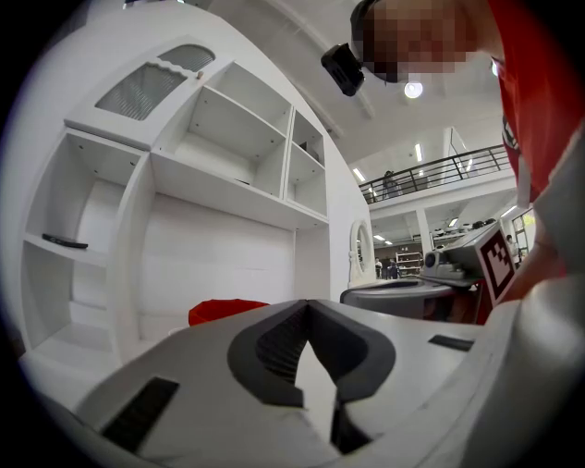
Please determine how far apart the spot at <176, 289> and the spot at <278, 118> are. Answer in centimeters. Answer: Around 90.9 centimeters.
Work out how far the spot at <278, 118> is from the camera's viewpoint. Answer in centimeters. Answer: Around 62.6 centimeters.
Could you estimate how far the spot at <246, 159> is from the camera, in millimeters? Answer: Around 637 millimeters.
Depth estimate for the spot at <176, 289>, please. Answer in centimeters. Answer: Around 38.5 centimeters.
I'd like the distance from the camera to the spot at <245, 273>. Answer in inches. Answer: Around 22.9 inches.
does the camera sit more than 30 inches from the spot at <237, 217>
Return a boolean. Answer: False
